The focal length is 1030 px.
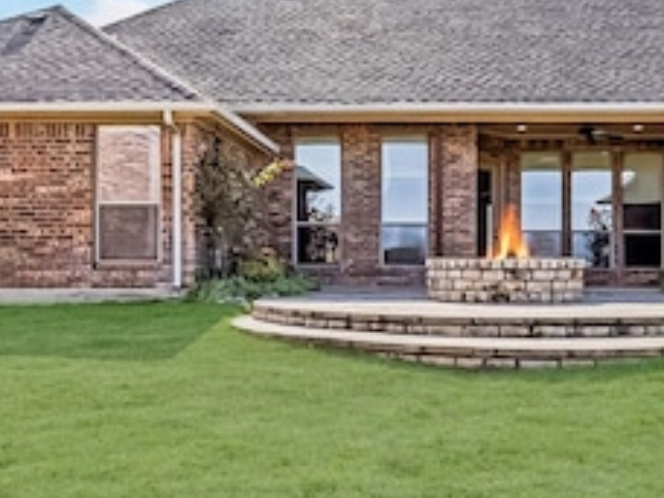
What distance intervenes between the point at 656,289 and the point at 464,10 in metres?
6.63

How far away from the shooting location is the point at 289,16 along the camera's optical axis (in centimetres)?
1914

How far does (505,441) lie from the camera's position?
623 centimetres

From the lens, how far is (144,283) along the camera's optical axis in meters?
13.3

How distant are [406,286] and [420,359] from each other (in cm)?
675

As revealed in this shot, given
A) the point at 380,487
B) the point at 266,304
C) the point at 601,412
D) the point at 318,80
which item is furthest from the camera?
the point at 318,80

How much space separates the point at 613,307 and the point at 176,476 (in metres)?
6.20

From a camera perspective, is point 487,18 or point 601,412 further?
point 487,18

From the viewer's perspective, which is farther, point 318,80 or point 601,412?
point 318,80

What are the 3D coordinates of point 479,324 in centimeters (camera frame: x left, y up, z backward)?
(-138, -70, -942)

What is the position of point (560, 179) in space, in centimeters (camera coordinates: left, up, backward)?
(-392, 119, -1724)

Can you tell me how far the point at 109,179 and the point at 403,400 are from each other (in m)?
7.16

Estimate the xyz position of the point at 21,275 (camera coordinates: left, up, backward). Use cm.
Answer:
(393, -34, -1345)

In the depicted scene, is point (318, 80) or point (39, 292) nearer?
point (39, 292)

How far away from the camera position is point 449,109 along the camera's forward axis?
49.8ft

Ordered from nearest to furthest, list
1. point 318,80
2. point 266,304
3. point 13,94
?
point 266,304, point 13,94, point 318,80

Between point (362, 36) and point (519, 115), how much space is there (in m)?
3.92

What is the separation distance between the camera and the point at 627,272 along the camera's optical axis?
56.3ft

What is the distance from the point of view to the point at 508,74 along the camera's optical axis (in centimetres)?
1632

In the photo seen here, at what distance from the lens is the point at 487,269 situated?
11.3 metres

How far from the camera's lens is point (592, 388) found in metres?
7.74

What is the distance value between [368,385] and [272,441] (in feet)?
5.91

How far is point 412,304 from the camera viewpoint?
36.4ft
